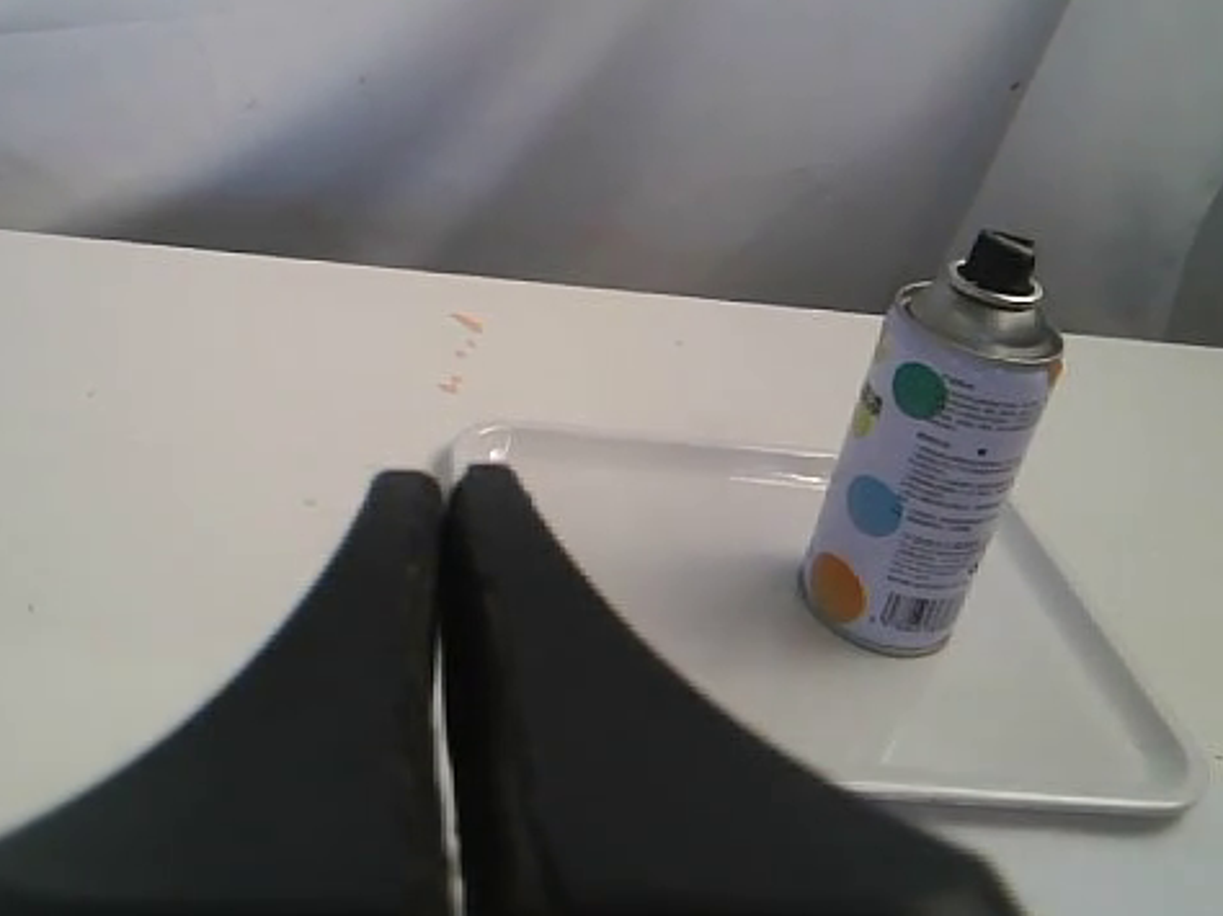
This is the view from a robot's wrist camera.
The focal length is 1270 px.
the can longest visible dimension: 0.170 m
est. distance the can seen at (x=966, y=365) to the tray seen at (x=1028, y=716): 0.142 m
